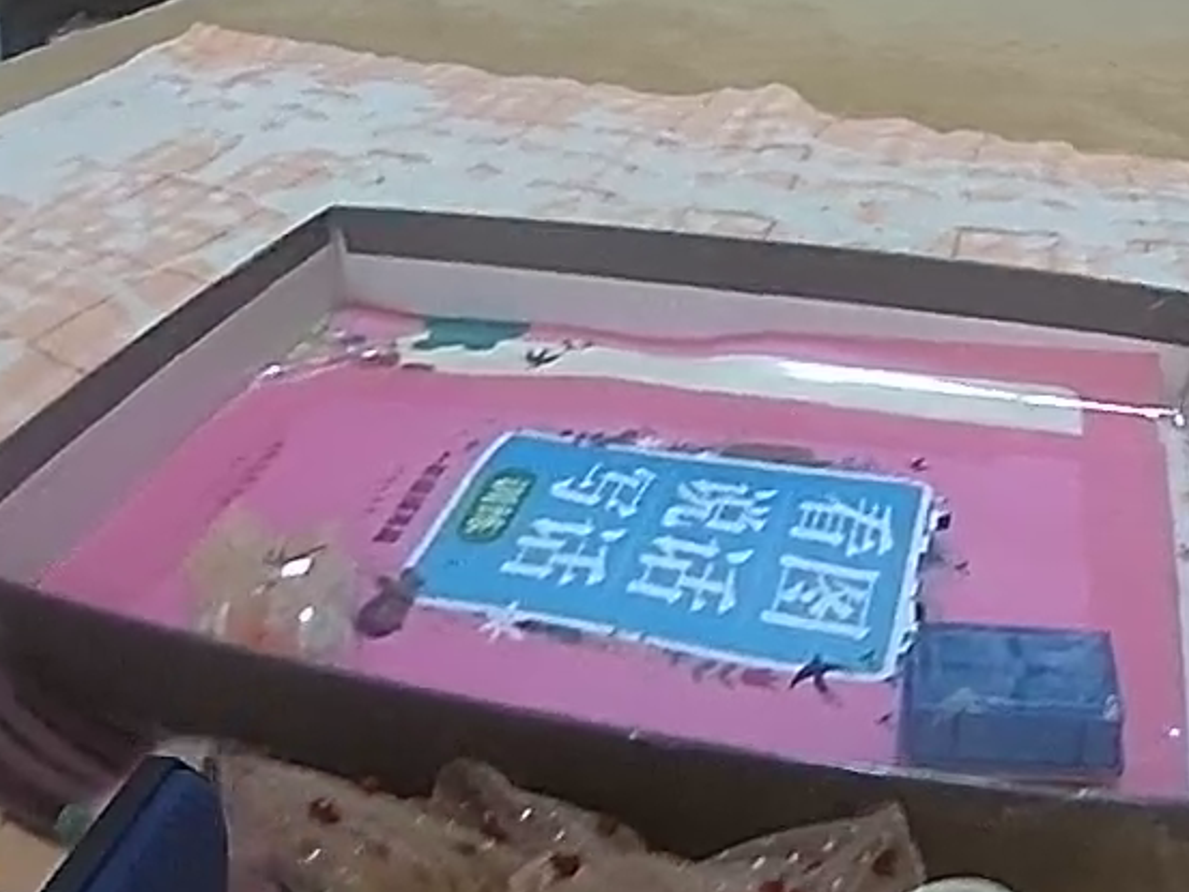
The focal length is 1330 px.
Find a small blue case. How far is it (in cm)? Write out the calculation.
Pixel: (1007, 706)
Edge pixels: (902, 696), (1121, 707)
Apparent size = √((1121 − 902)² + (707 − 696)²) = 219 px
Real size ≈ 4.3 cm
Distance = focal length × real size / apparent size = 1330 × 4.3 / 219 = 26.1 cm
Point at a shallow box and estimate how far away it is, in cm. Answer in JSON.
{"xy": [590, 510], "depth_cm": 33.9}
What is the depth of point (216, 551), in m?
0.27
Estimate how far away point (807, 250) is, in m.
0.41
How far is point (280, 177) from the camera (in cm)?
58.3
